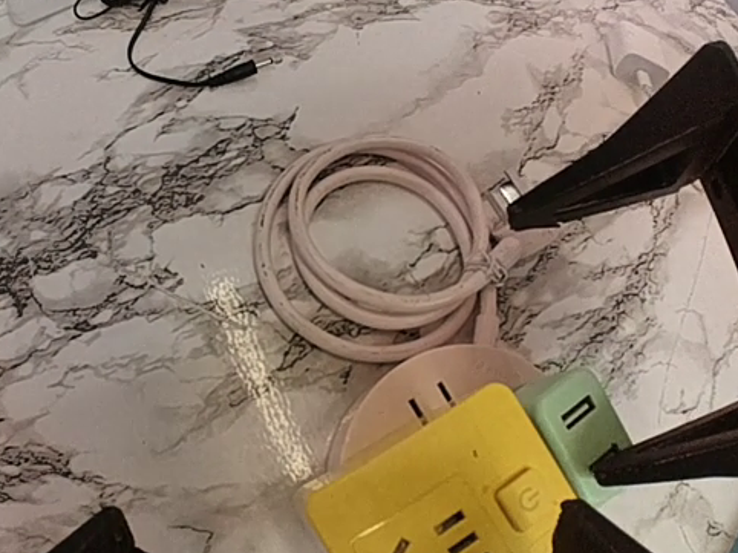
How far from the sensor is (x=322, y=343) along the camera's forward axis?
8.20 inches

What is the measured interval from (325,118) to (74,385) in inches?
6.94

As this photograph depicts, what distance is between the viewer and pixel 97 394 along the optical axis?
18.3 cm

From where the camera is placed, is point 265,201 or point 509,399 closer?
point 509,399

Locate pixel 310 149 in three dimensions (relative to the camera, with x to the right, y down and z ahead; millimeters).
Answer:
(-29, -63, 250)

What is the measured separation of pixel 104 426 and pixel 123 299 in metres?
0.054

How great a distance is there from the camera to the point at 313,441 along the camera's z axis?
0.195 metres

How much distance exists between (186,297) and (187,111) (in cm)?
10.2

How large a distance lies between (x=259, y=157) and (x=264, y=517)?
0.162 meters

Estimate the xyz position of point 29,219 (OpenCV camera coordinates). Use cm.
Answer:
(-15.7, -2.6, 20.4)

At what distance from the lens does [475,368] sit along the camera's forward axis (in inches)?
7.51

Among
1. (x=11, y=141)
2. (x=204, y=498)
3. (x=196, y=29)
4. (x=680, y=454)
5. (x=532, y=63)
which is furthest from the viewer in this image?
(x=532, y=63)

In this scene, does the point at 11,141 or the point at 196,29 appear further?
the point at 196,29

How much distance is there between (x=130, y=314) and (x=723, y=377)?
0.314m

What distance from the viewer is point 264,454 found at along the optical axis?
0.189m

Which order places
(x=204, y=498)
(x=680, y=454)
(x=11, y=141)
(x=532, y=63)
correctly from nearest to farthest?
(x=680, y=454)
(x=204, y=498)
(x=11, y=141)
(x=532, y=63)

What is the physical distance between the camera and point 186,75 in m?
0.253

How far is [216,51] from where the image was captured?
26.4cm

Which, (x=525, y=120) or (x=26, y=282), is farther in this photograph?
(x=525, y=120)

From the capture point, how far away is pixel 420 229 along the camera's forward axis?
0.244 meters

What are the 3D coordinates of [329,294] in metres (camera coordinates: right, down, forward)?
(-0.016, 0.008, 0.217)

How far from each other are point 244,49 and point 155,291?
151mm

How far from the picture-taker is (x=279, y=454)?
191mm
